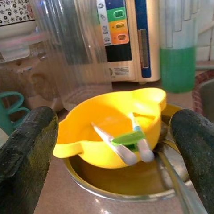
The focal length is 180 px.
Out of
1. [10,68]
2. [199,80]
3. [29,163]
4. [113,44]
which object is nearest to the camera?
[29,163]

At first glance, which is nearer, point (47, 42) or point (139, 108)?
point (139, 108)

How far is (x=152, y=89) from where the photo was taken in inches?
8.91

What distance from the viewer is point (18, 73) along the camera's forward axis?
0.25 m

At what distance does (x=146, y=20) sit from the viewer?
0.29m

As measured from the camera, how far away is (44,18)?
24.5 centimetres

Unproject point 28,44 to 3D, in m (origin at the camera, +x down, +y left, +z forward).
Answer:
(-0.090, 0.114, 0.255)

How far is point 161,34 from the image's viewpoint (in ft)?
0.97

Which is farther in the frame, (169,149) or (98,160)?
(169,149)

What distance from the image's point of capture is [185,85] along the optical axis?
320mm

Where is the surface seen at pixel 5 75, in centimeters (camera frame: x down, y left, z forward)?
(-4.7, 15.1, 26.0)

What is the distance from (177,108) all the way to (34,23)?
23.3 cm

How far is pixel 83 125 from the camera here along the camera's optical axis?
0.22m

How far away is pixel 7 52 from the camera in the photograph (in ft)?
0.81

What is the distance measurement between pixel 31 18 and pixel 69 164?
213 millimetres

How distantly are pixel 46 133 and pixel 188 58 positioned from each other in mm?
286

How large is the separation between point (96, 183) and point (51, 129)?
0.333ft

